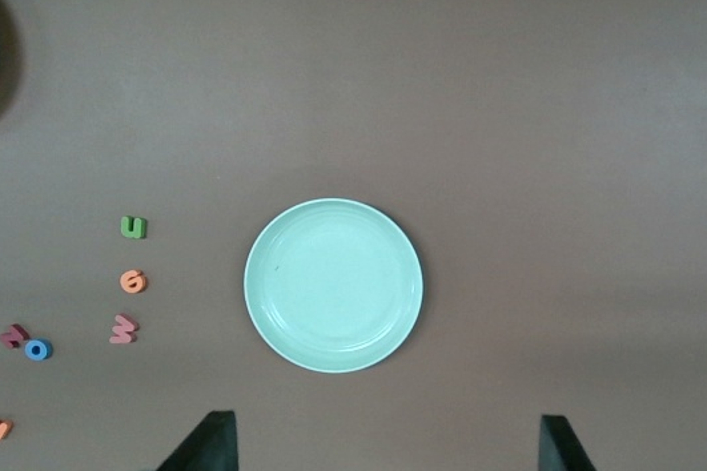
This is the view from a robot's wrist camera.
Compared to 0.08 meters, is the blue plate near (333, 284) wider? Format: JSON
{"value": true}

